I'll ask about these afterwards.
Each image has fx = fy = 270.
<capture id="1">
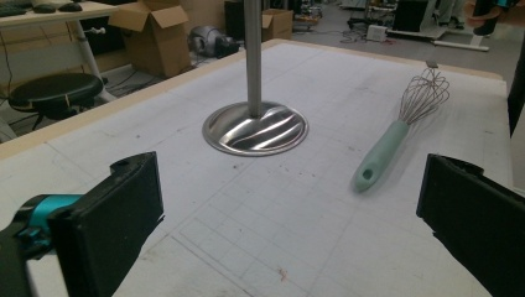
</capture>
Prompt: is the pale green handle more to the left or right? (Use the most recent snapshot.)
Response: right

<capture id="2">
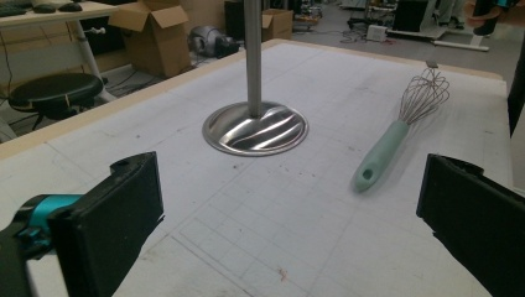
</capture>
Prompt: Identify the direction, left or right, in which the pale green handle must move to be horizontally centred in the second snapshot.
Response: left

